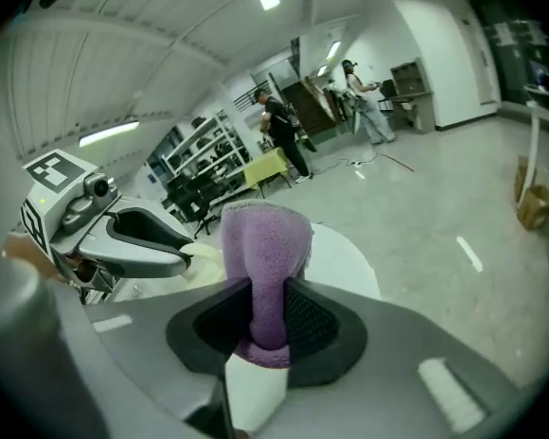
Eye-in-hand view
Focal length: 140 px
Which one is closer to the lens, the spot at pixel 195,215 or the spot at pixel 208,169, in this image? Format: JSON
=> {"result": "spot at pixel 195,215"}
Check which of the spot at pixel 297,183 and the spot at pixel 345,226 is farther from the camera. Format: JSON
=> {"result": "spot at pixel 297,183"}
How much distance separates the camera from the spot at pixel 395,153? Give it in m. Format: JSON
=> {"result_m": 1.70}
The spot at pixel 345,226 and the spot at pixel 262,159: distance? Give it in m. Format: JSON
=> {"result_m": 1.65}
